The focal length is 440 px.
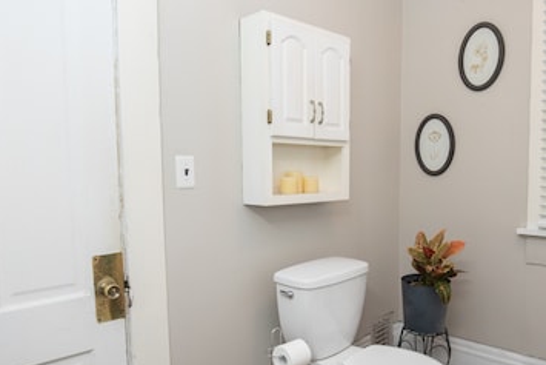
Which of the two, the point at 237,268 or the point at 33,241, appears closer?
the point at 33,241

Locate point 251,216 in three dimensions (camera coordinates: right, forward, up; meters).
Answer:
(-0.09, 1.99, -0.16)

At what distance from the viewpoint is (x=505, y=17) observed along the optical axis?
7.45 ft

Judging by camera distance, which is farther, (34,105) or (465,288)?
(465,288)

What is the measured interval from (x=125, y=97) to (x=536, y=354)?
7.62 feet

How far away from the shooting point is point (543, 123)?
2.14m

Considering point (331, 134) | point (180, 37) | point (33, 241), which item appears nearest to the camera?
point (33, 241)

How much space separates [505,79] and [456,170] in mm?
555

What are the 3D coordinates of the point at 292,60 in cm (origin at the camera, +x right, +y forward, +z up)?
(9, 189, 51)

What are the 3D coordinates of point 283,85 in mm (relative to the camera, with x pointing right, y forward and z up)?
(54, 1857, 401)

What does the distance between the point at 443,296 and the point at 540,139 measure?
37.6 inches

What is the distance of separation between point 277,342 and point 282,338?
7 centimetres

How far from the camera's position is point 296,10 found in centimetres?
215

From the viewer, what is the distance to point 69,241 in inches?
58.4

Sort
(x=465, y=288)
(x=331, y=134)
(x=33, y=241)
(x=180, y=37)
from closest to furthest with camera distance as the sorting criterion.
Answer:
(x=33, y=241) → (x=180, y=37) → (x=331, y=134) → (x=465, y=288)

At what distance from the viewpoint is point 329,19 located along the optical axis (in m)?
2.31

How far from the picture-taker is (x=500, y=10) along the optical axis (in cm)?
229

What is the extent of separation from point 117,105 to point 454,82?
1.86 m

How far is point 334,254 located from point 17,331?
1478 millimetres

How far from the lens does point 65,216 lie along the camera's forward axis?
1474 millimetres

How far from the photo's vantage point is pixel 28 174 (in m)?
1.41

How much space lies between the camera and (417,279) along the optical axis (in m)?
2.27
